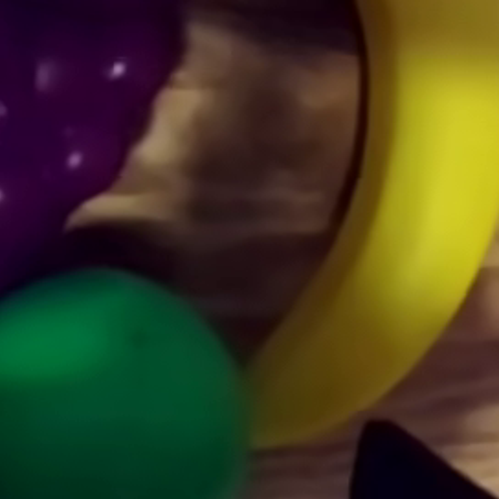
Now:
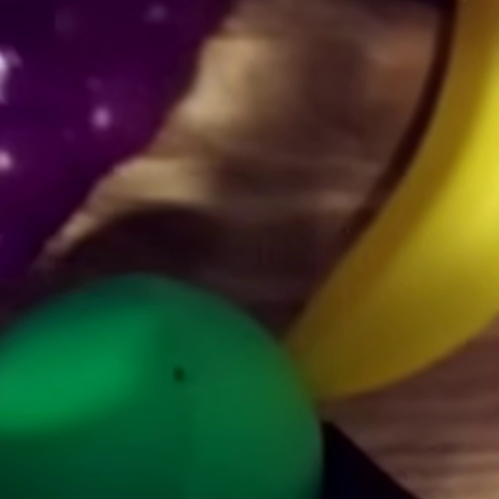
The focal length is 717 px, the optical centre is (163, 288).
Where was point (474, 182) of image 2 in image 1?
[387, 205]
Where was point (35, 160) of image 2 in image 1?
[19, 196]
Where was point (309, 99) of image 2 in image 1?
[249, 140]
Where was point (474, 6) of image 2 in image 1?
[386, 56]
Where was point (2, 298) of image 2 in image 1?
out of view
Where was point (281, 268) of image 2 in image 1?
[228, 287]
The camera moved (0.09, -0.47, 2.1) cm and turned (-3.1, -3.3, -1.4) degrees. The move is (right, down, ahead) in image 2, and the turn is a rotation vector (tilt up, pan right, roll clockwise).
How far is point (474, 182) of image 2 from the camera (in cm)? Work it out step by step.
Same point in image 1: (387, 205)
Lens distortion: too large to triangulate
Estimated depth ≈ 10.1 cm
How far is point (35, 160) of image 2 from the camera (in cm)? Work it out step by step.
Same point in image 1: (19, 196)
Lens distortion: small
Without the rotation = (19, 196) rotated by (3.1, 3.3, 1.4) degrees = (63, 154)
Parallax in x = 63 - 35 = 28 px
Pixels from centre = 63 - 163 = -100 px
Depth = (focal length × move right - pixels from centre × move ahead) / parallax = (717 × 0.09 - (-100) × 2.1) / 28 = (64.53 - (-210)) / 28 = 274.53 / 28 = 9.8 cm
